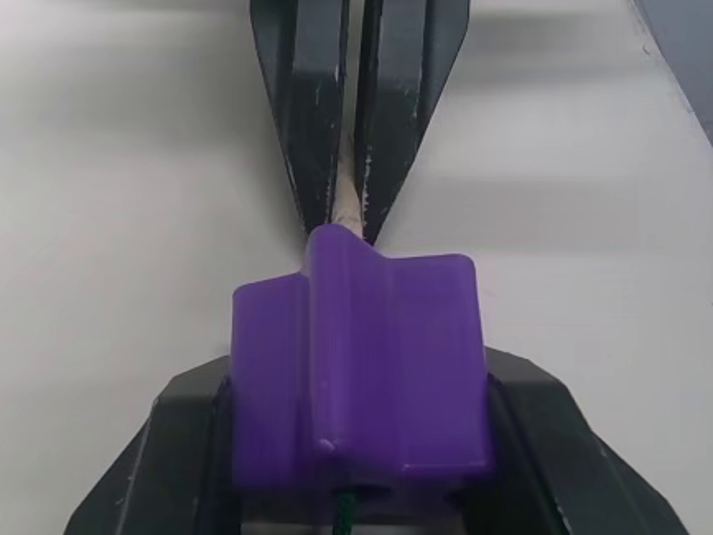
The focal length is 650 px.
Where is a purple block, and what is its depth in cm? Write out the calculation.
Location: (356, 362)
Edge pixels: (355, 238), (364, 505)
Size in the image = sqrt((364 - 355)^2 + (505 - 238)^2) = 267 px
Real size: about 3.2 cm
Distance from the camera = focal length * real size / size in the image = 650 * 3.2 / 267 = 7.8 cm
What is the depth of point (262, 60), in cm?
10.9
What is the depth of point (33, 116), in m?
0.137
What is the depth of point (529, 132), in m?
0.134
